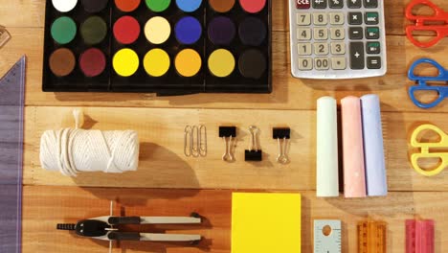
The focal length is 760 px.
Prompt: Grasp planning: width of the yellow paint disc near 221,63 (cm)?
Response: roughly 3.1 cm

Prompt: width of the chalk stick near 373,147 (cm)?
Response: roughly 2.1 cm

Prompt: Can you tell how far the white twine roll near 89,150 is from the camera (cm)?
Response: roughly 80.1 cm

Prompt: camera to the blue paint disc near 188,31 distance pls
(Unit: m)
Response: roughly 0.845 m

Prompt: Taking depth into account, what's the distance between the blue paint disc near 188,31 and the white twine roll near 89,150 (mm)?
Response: roughly 171 mm

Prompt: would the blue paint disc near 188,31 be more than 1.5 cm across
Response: yes

